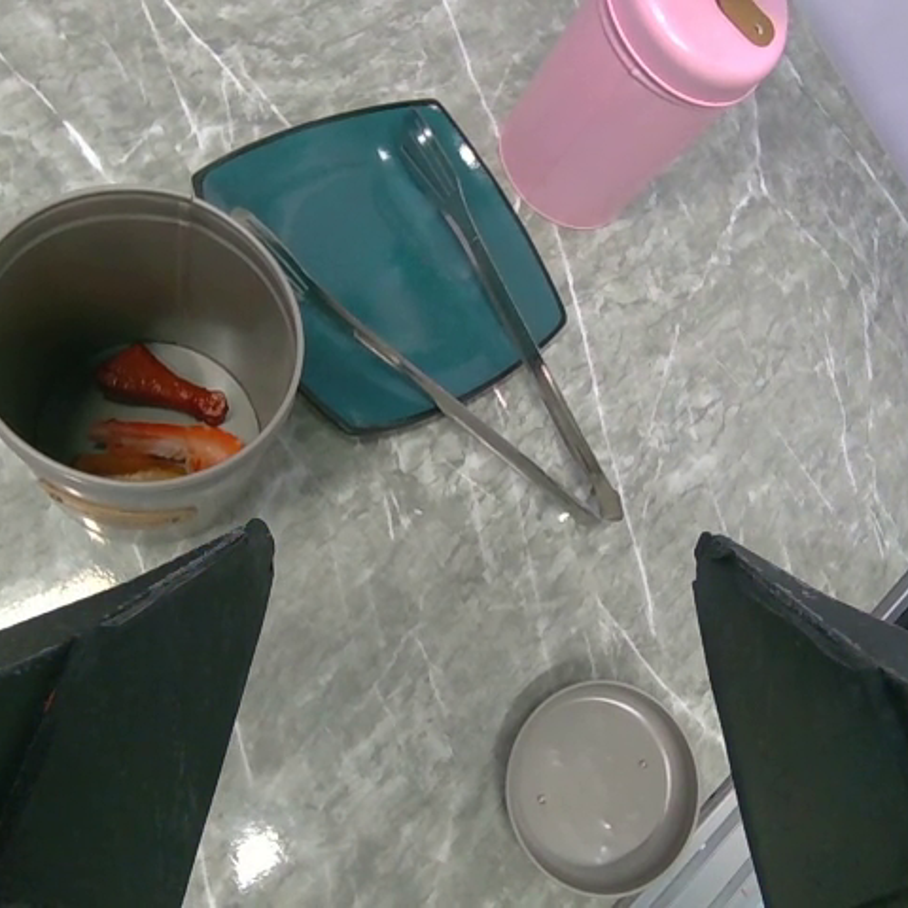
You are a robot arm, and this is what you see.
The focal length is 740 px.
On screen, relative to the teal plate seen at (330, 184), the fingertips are lower.
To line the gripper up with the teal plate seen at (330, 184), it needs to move 10 cm left.
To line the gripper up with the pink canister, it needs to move 7 cm right.
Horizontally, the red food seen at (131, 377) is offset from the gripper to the left.
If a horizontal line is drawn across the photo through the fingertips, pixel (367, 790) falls below it.
